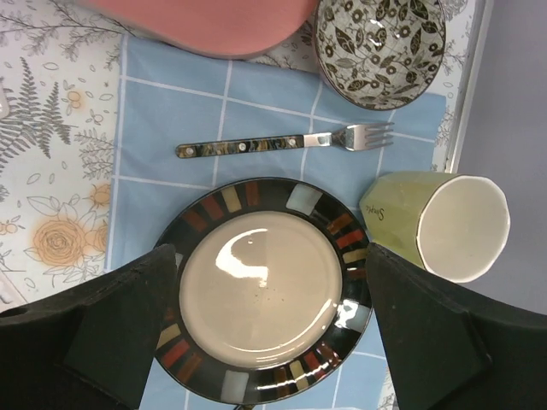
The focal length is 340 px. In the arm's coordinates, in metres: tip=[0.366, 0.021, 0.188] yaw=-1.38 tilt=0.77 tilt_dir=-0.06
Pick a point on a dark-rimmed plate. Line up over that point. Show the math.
Dark-rimmed plate: pixel (256, 290)
Going straight down, the gripper lands at: (232, 207)
Error right in the image: about 0.023 m
Error up in the image: about -0.084 m
Image right, in the arm's axes = (cos(yaw), sin(yaw)) = (cos(-1.38), sin(-1.38)) = (0.190, -0.982)
Image up, in the arm's axes = (-sin(yaw), cos(yaw)) = (0.982, 0.190)
Move = error right * image right + error up * image up = 0.023 * (0.190, -0.982) + (-0.084) * (0.982, 0.190) = (-0.078, -0.039) m
Target = tip + move = (0.366, 0.021) + (-0.078, -0.039) = (0.288, -0.018) m
Distance to move = sqrt((-0.078)^2 + (-0.039)^2) = 0.087 m
Lined up before the move (within 0.02 m)? 0.087 >= 0.02, so no
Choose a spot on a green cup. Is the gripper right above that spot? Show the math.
Green cup: pixel (440, 224)
Going straight down, the gripper lands at: (232, 207)
Error right in the image: about 0.149 m
Error up in the image: about -0.006 m
Image right, in the arm's axes = (cos(yaw), sin(yaw)) = (cos(-1.38), sin(-1.38)) = (0.190, -0.982)
Image up, in the arm's axes = (-sin(yaw), cos(yaw)) = (0.982, 0.190)
Move = error right * image right + error up * image up = 0.149 * (0.190, -0.982) + (-0.006) * (0.982, 0.190) = (0.022, -0.147) m
Target = tip + move = (0.366, 0.021) + (0.022, -0.147) = (0.388, -0.126) m
Distance to move = sqrt(0.022^2 + (-0.147)^2) = 0.149 m
Lined up (within 0.02 m)? 0.149 >= 0.02, so no
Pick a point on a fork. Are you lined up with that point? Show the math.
Fork: pixel (282, 143)
Going straight down, the gripper lands at: (232, 207)
Error right in the image: about 0.047 m
Error up in the image: about 0.057 m
Image right, in the arm's axes = (cos(yaw), sin(yaw)) = (cos(-1.38), sin(-1.38)) = (0.190, -0.982)
Image up, in the arm's axes = (-sin(yaw), cos(yaw)) = (0.982, 0.190)
Move = error right * image right + error up * image up = 0.047 * (0.190, -0.982) + 0.057 * (0.982, 0.190) = (0.065, -0.035) m
Target = tip + move = (0.366, 0.021) + (0.065, -0.035) = (0.431, -0.014) m
Distance to move = sqrt(0.065^2 + (-0.035)^2) = 0.074 m
Lined up (within 0.02 m)? 0.074 >= 0.02, so no
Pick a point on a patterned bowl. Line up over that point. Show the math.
Patterned bowl: pixel (380, 38)
Going straight down, the gripper lands at: (232, 207)
Error right in the image: about 0.140 m
Error up in the image: about 0.155 m
Image right, in the arm's axes = (cos(yaw), sin(yaw)) = (cos(-1.38), sin(-1.38)) = (0.190, -0.982)
Image up, in the arm's axes = (-sin(yaw), cos(yaw)) = (0.982, 0.190)
Move = error right * image right + error up * image up = 0.140 * (0.190, -0.982) + 0.155 * (0.982, 0.190) = (0.179, -0.108) m
Target = tip + move = (0.366, 0.021) + (0.179, -0.108) = (0.545, -0.087) m
Distance to move = sqrt(0.179^2 + (-0.108)^2) = 0.209 m
Lined up before the move (within 0.02 m)? 0.209 >= 0.02, so no
